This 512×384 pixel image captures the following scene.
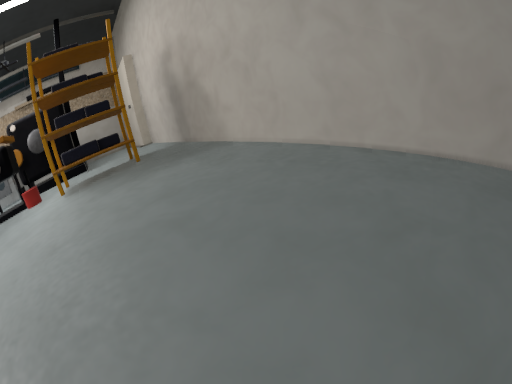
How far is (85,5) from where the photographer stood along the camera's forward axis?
3.788m

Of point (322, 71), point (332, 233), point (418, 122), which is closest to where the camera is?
point (332, 233)

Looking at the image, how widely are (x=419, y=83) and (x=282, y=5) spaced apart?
136.7 centimetres

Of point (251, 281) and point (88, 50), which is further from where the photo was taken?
point (88, 50)

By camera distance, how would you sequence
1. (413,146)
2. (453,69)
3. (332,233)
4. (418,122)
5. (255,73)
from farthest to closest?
(255,73) > (413,146) > (418,122) > (453,69) > (332,233)

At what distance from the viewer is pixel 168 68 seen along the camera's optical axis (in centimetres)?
366.6

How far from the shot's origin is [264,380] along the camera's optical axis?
352mm

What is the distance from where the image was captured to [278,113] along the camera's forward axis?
2.208 m

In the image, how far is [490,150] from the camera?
0.866 meters

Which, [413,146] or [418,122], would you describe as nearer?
[418,122]

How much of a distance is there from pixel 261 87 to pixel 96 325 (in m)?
2.374

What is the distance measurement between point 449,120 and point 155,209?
201.0cm

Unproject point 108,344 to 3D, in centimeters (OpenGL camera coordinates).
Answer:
(-42.9, -44.4, -45.0)

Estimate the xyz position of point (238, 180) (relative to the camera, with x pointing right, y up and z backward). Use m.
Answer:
(-0.117, 0.077, -1.500)

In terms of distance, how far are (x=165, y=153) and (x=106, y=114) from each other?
1.258 metres

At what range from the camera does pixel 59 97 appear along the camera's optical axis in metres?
2.467

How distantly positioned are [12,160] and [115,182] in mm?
3094

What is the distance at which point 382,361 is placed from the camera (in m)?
0.321

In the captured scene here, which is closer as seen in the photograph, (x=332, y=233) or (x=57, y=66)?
(x=332, y=233)

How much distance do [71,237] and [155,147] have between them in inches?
158.46

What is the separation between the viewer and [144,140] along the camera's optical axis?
6.048 m

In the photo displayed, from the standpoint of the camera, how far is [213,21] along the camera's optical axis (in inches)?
89.24

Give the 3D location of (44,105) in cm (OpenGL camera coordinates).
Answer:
(-353.8, 144.7, -238.2)
